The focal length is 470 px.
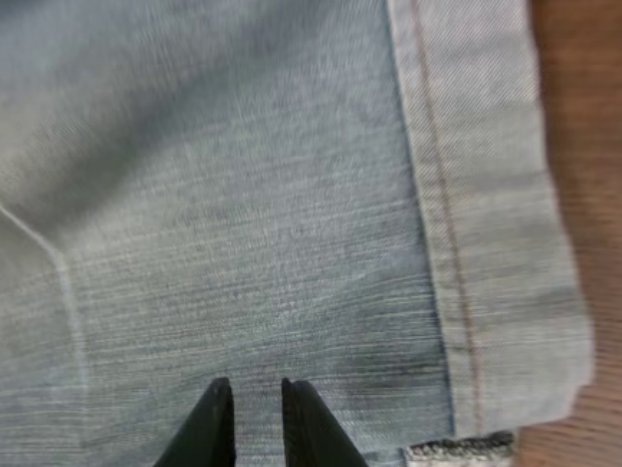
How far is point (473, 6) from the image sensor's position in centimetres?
13.5

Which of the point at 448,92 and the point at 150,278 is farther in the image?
the point at 150,278

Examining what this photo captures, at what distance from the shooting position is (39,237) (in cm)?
16.9

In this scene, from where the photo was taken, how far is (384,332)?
157mm

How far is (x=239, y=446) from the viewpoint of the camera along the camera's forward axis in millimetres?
170

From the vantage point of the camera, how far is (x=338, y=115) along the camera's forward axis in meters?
0.146

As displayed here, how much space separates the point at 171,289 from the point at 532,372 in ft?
0.400

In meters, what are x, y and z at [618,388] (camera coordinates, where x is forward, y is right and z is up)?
(0.150, 0.093, -0.047)

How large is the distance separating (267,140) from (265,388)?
0.285 ft

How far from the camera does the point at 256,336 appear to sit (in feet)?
0.536

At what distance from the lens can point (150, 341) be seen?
0.555ft

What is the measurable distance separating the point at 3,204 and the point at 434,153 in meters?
0.156

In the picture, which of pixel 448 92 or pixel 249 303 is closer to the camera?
pixel 448 92

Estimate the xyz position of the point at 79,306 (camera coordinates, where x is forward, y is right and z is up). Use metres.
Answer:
(0.172, -0.089, -0.028)

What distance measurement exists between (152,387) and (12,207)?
0.087 m

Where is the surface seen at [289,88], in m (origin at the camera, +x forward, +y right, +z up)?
(0.147, -0.007, 0.046)

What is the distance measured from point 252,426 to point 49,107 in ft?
0.447

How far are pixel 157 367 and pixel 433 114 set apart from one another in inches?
5.11

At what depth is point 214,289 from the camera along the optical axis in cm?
16.3

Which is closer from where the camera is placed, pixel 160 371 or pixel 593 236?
pixel 593 236

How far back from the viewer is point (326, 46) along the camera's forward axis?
0.467 feet
